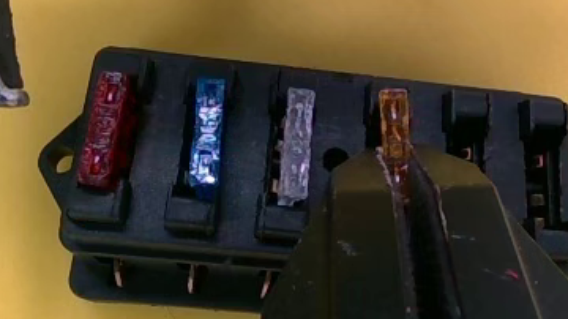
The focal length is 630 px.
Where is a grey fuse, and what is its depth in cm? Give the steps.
Pixel: (297, 155)
Endpoints: (292, 204), (300, 89)
Apparent span = √((300 − 292)² + (204 − 89)²) = 115 px
Actual span ≈ 2.1 cm
Depth = focal length × actual span / apparent span = 630 × 2.1 / 115 = 11.5 cm
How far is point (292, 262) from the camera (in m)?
0.069
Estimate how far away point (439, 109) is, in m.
0.123
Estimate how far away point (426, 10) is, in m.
0.148
